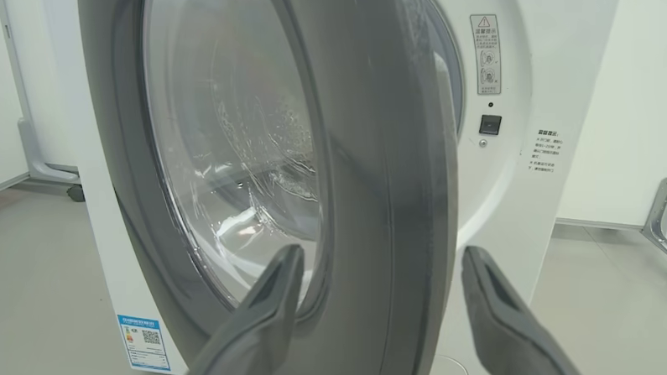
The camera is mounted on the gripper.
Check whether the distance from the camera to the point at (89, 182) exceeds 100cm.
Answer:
Nope.
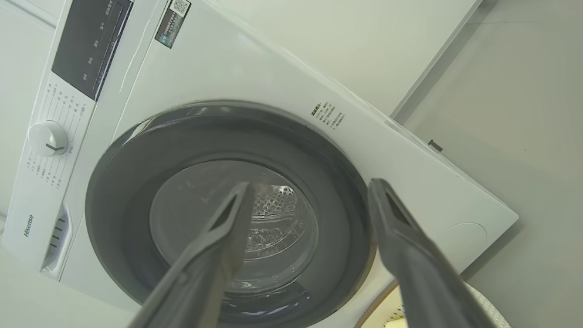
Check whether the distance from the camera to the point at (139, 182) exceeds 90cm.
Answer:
Nope.
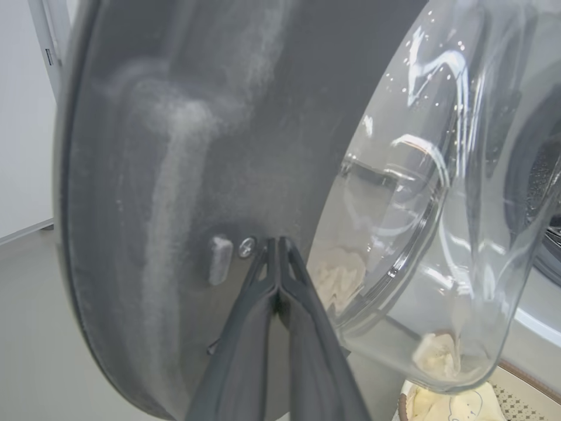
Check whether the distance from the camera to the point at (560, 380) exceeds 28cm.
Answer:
Yep.
